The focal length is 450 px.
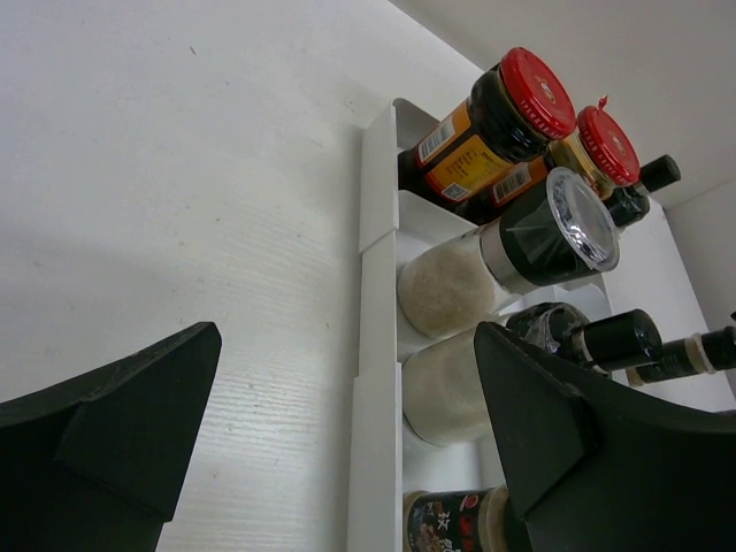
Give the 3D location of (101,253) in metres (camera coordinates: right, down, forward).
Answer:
(-0.130, -0.014, 0.223)

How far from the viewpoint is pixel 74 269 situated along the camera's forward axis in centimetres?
21.3

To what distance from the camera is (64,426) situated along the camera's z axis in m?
0.073

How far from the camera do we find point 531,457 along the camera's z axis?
10.1 centimetres

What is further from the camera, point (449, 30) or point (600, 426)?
point (449, 30)

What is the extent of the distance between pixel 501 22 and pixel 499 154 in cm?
36.5

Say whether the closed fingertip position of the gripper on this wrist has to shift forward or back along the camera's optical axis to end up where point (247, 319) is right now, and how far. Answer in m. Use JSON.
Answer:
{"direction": "forward", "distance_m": 0.105}

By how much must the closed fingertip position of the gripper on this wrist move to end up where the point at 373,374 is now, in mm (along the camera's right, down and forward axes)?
(13, 37, 113)

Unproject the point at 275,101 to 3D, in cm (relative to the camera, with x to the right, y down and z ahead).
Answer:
(-6.4, -13.7, 33.8)

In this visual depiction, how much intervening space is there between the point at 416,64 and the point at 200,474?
0.452 m

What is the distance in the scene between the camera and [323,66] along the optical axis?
1.281 feet

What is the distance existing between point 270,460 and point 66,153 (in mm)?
193

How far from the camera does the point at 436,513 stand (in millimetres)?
225

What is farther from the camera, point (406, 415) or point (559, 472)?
point (406, 415)

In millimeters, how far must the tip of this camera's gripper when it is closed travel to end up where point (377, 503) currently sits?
120

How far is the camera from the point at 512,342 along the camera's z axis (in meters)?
0.119

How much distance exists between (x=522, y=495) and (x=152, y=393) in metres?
0.091

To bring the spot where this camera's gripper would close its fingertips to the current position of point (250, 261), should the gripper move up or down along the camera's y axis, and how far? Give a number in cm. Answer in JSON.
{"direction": "up", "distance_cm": 2.9}

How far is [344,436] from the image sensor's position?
260 millimetres

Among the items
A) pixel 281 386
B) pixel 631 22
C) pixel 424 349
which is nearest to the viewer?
pixel 281 386

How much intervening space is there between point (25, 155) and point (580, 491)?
0.270 meters

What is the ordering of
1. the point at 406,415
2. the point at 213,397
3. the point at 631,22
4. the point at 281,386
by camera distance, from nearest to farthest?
the point at 213,397
the point at 281,386
the point at 406,415
the point at 631,22

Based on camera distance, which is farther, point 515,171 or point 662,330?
point 662,330

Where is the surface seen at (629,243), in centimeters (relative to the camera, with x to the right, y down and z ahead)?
(39.1, -5.7, 64.3)

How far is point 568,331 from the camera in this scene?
0.218 meters

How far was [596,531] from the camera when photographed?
0.247 ft

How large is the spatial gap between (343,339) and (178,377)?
0.173 m
